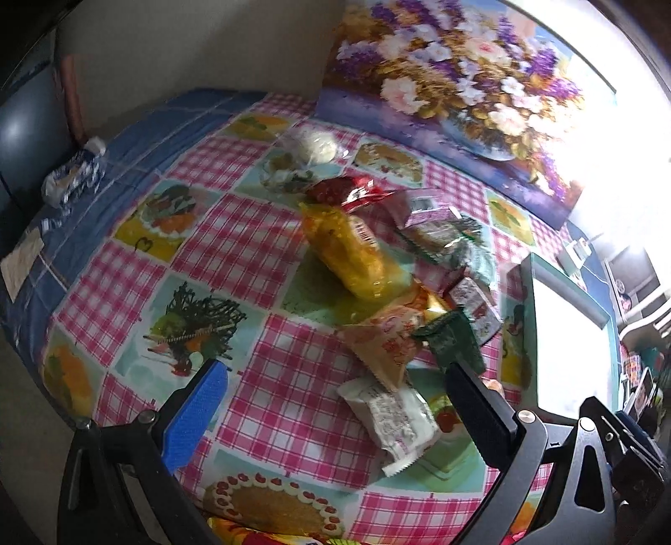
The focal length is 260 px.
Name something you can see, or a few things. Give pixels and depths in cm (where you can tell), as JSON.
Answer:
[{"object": "dark green packet", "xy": [451, 340], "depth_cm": 18.6}, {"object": "beige packet", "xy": [386, 340], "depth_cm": 19.3}, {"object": "white packet", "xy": [394, 419], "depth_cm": 17.7}, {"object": "red packet", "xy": [347, 191], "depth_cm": 25.9}, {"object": "blue-white wrapper", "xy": [75, 174]}, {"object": "yellow bag", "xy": [357, 255], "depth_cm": 21.4}]

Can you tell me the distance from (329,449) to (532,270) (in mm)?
329

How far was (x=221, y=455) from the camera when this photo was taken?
151mm

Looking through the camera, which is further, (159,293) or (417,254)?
(417,254)

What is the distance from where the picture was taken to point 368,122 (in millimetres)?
408

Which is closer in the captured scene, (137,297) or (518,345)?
(137,297)

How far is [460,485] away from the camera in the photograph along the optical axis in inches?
6.33

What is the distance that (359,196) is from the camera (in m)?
0.26

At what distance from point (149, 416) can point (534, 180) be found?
0.61 m

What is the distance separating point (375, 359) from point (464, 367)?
0.11 m

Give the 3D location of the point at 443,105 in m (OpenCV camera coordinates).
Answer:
(0.195, -0.326, 0.345)

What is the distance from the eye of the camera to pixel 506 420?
60 millimetres

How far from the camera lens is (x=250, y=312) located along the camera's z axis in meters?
0.22

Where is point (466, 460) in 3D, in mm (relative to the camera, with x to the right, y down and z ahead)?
(123, 162, 175)

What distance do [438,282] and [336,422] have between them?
0.18 m

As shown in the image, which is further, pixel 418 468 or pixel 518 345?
pixel 518 345

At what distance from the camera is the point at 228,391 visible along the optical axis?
0.18 m

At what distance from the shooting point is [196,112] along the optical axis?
0.40 metres
